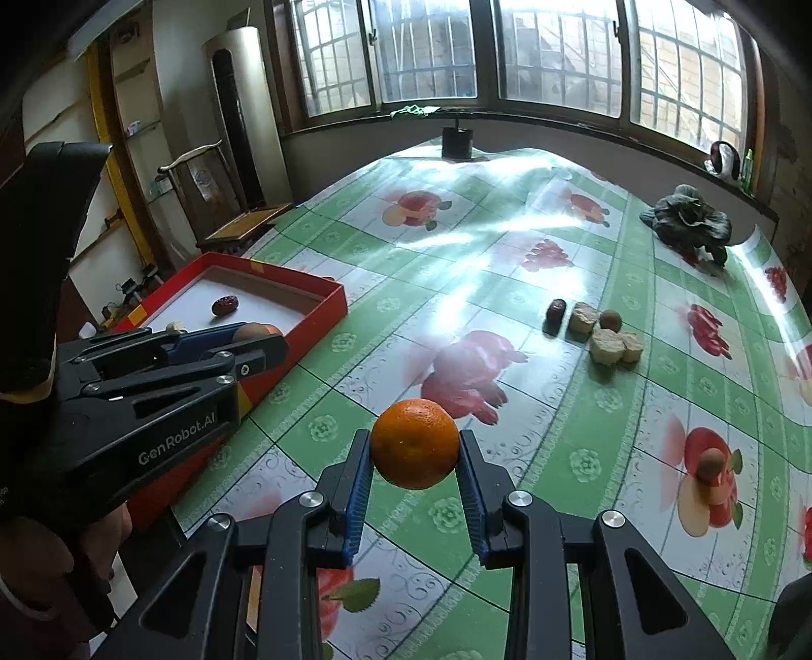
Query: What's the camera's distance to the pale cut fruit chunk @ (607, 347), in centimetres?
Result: About 20.2 cm.
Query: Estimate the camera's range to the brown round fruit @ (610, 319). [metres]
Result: About 0.222 m.
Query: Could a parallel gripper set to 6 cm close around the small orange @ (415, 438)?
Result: Yes.
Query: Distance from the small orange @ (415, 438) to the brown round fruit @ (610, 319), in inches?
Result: About 8.4 in.
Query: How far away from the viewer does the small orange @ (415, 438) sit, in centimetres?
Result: About 10.4 cm.
